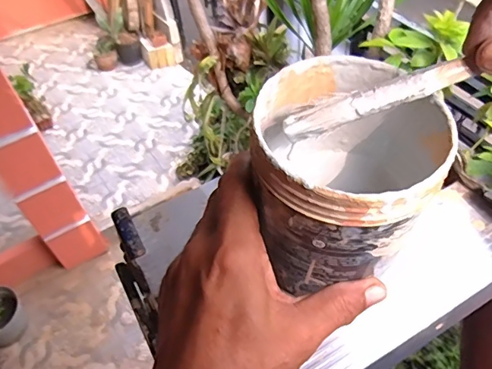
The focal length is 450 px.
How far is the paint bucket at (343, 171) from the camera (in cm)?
26.8
